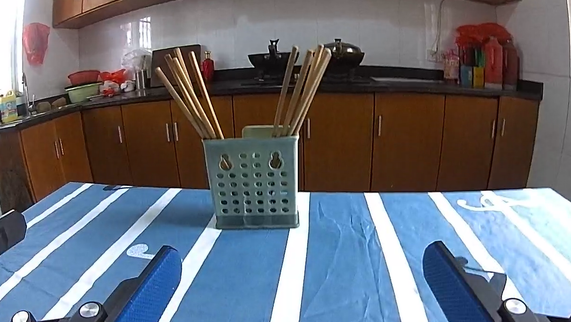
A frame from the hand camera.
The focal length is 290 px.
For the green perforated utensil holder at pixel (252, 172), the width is 5.0 inches.
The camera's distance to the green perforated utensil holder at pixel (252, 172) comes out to 15.7 inches.
